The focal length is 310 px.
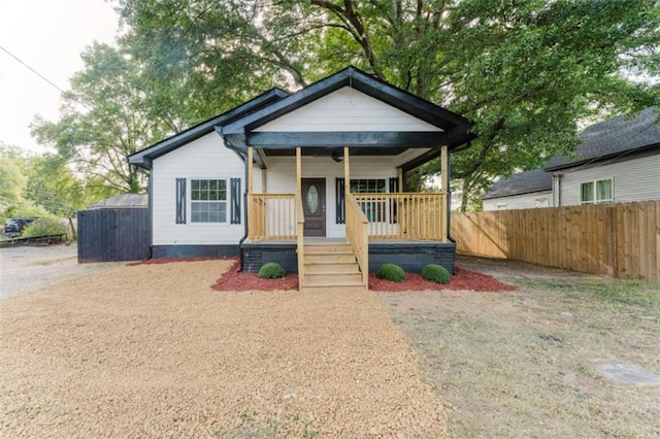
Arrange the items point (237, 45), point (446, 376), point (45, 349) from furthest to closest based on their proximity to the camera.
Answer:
point (237, 45), point (45, 349), point (446, 376)

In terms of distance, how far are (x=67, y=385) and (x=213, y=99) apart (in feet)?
37.1

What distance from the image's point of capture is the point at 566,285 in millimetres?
6590

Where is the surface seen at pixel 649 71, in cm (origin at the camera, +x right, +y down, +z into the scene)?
(617, -286, 590)

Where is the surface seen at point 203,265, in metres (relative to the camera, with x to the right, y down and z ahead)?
(-3.65, 1.33, 8.83)

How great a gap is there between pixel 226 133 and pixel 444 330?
6121 mm

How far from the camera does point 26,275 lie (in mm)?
8141

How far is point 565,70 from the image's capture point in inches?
238

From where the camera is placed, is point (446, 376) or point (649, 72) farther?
point (649, 72)

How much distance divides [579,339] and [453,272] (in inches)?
147

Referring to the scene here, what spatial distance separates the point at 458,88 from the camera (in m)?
11.1

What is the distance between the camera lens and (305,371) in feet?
9.34

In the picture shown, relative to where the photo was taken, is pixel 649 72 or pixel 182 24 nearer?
pixel 649 72

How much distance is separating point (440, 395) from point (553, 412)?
787 mm

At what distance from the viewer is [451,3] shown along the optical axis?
9586 mm

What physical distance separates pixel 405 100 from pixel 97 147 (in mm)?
23645

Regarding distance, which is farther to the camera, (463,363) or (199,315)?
(199,315)

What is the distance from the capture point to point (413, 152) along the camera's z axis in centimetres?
866

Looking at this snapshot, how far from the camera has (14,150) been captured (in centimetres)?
4141

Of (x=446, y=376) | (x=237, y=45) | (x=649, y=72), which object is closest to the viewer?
(x=446, y=376)

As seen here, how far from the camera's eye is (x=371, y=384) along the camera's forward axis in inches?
103

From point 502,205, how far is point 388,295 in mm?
17818

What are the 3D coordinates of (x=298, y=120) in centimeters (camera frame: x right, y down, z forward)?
(-76, -241, 739)
